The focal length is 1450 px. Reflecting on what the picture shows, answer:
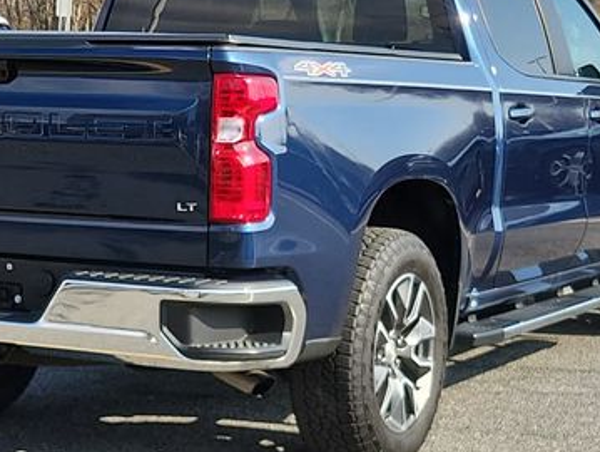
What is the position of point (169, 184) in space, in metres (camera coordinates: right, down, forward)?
(-0.40, -0.12, 4.40)

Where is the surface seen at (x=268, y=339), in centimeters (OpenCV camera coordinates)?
(-10, 35, 449)

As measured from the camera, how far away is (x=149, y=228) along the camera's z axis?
443 cm

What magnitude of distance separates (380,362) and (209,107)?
127 centimetres

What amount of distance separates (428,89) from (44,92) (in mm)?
1536

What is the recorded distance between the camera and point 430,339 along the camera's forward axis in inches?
212

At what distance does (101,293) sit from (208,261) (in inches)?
13.6

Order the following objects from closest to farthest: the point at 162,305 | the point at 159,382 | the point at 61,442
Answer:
the point at 162,305 < the point at 61,442 < the point at 159,382

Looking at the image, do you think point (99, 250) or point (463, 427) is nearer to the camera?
point (99, 250)

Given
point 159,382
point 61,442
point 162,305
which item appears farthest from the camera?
point 159,382

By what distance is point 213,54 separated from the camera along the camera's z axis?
4.32 meters

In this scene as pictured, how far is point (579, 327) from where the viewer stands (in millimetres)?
8379

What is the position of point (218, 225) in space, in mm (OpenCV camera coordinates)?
(-247, -3, 4372)

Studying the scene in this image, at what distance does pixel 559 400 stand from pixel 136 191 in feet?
8.98

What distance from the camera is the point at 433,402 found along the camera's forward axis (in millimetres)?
5407

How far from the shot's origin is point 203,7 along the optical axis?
657cm

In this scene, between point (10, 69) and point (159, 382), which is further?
point (159, 382)

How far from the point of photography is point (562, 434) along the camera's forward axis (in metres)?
5.86

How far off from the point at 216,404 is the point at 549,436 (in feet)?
4.63

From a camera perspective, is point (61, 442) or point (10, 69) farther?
point (61, 442)

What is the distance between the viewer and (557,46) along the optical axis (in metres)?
6.91

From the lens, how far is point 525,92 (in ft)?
20.3

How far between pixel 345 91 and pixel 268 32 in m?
1.65
